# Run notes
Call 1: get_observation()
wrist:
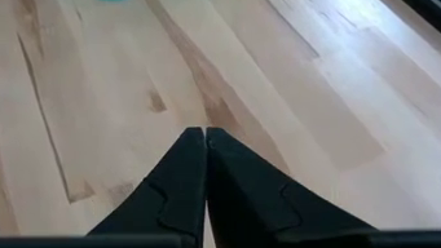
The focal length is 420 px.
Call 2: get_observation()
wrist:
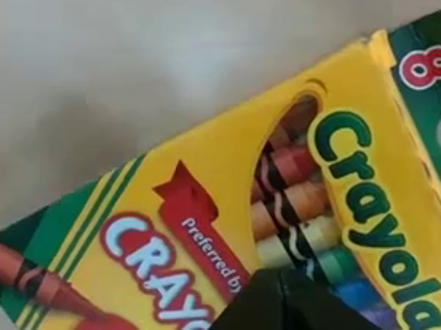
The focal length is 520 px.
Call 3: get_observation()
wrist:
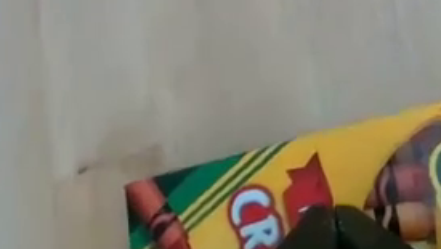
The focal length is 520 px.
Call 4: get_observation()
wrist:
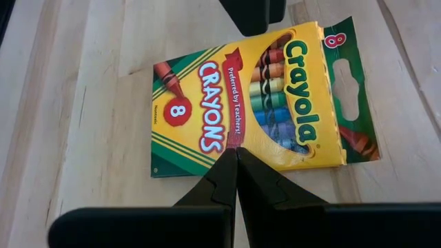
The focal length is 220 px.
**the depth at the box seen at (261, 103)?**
Around 10.1cm.

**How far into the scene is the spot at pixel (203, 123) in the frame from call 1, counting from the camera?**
Roughly 31.4cm.

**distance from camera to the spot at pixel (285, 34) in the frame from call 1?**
About 38.1cm.

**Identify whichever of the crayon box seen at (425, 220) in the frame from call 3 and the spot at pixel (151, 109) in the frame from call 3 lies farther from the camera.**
The spot at pixel (151, 109) in the frame from call 3 is the more distant one.

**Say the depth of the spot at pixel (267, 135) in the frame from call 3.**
12.4cm.

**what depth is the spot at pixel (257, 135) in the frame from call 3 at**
12.6cm or so.

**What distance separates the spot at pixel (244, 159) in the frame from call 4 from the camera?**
Around 9.3cm.

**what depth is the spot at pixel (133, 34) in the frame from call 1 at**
The spot at pixel (133, 34) in the frame from call 1 sits about 35.5cm away.

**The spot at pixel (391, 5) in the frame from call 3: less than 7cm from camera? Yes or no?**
no

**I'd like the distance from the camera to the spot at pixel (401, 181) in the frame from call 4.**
Estimated at 8.3cm.

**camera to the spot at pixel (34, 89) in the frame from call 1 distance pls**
The camera is 30.7cm from the spot at pixel (34, 89) in the frame from call 1.

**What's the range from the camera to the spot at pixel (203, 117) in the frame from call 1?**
31.6cm, roughly.

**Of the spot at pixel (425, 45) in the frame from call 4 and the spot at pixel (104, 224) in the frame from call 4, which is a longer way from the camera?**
The spot at pixel (425, 45) in the frame from call 4 is farther.

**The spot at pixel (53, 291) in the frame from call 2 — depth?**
Maybe 11.3cm.

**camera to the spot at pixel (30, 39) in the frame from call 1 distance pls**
Maybe 33.5cm.

